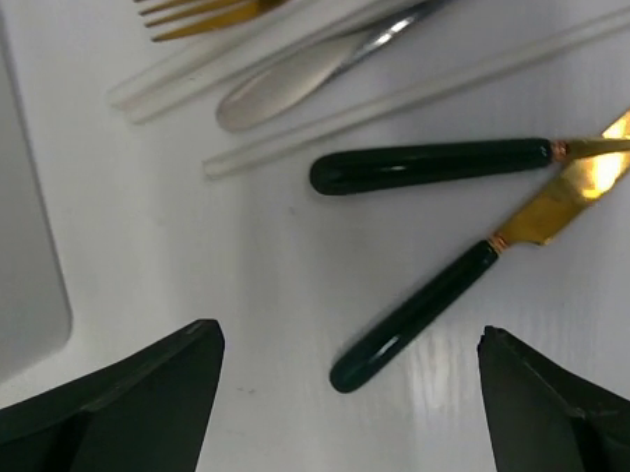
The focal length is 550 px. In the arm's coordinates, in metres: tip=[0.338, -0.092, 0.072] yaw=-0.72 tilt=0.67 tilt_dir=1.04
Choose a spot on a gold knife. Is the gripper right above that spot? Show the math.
Gold knife: at (584, 182)
Going straight down, the gripper lands at: (378, 285)
Error right in the picture ≈ 0.071 m
Error up in the picture ≈ 0.040 m
Picture right, in the arm's axes = (cos(yaw), sin(yaw)) = (cos(-0.72), sin(-0.72)) = (0.752, -0.659)
Picture up, in the arm's axes = (-sin(yaw), cos(yaw)) = (0.659, 0.752)
Move = error right × picture right + error up × picture up = 0.071 × (0.752, -0.659) + 0.040 × (0.659, 0.752) = (0.080, -0.017) m
Goal = tip + move = (0.338, -0.092) + (0.080, -0.017) = (0.418, -0.109) m
Length of the move = √(0.080² + (-0.017)²) = 0.082 m
Lined up (within 0.02 m)? 0.082 ≥ 0.02, so no
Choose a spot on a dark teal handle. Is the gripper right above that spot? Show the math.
Dark teal handle: at (394, 333)
Going straight down, the gripper lands at: (378, 285)
Error right in the picture ≈ 0.007 m
Error up in the picture ≈ -0.016 m
Picture right, in the arm's axes = (cos(yaw), sin(yaw)) = (cos(-0.72), sin(-0.72)) = (0.752, -0.659)
Picture up, in the arm's axes = (-sin(yaw), cos(yaw)) = (0.659, 0.752)
Move = error right × picture right + error up × picture up = 0.007 × (0.752, -0.659) + (-0.016) × (0.659, 0.752) = (-0.005, -0.017) m
Goal = tip + move = (0.338, -0.092) + (-0.005, -0.017) = (0.333, -0.109) m
Length of the move = √((-0.005)² + (-0.017)²) = 0.018 m
Lined up (within 0.02 m)? 0.018 < 0.02, so yes
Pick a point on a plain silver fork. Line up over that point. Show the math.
Plain silver fork: at (299, 74)
Going straight down, the gripper lands at: (378, 285)
Error right in the picture ≈ -0.028 m
Error up in the picture ≈ 0.076 m
Picture right, in the arm's axes = (cos(yaw), sin(yaw)) = (cos(-0.72), sin(-0.72)) = (0.752, -0.659)
Picture up, in the arm's axes = (-sin(yaw), cos(yaw)) = (0.659, 0.752)
Move = error right × picture right + error up × picture up = -0.028 × (0.752, -0.659) + 0.076 × (0.659, 0.752) = (0.029, 0.076) m
Goal = tip + move = (0.338, -0.092) + (0.029, 0.076) = (0.367, -0.016) m
Length of the move = √(0.029² + 0.076²) = 0.081 m
Lined up to begin with (within 0.02 m)? 0.081 ≥ 0.02, so no
